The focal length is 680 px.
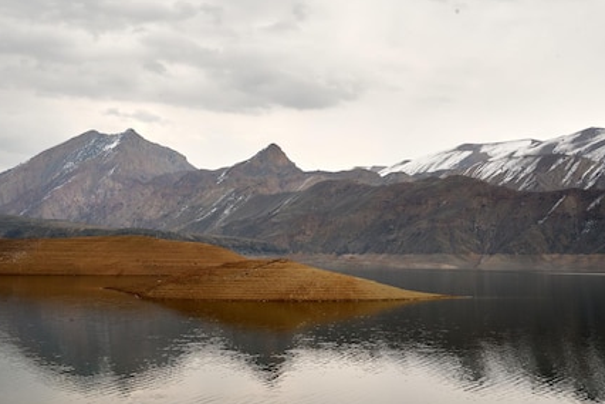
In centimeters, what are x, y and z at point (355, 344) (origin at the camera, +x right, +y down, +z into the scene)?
(485, 1307, 6195)

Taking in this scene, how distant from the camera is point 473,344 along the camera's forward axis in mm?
64264

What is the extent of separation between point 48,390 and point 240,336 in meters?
26.7

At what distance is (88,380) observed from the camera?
43291 millimetres

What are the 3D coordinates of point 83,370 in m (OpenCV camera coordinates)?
(-15.15, 11.64, 46.22)

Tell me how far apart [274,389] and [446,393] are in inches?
436

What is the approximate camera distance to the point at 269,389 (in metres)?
43.0

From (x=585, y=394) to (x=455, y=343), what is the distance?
2091 cm

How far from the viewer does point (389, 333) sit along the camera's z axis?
70229 millimetres

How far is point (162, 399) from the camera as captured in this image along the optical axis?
39062 mm

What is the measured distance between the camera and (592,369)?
53190 millimetres

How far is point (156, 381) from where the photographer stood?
43.6 metres

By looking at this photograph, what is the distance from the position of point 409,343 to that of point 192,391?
28.2 meters

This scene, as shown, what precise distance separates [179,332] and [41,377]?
75.1ft

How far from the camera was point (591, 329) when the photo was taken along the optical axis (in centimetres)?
7847

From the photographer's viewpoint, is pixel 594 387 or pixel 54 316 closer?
pixel 594 387

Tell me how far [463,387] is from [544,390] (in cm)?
531

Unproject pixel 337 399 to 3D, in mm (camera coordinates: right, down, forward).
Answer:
(2117, 12045, 41342)

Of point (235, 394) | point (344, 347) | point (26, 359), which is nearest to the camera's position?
point (235, 394)

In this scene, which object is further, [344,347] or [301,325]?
[301,325]

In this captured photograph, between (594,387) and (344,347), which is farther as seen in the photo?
(344,347)

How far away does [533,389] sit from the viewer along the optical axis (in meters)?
45.9

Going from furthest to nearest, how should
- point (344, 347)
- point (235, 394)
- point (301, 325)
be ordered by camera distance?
1. point (301, 325)
2. point (344, 347)
3. point (235, 394)
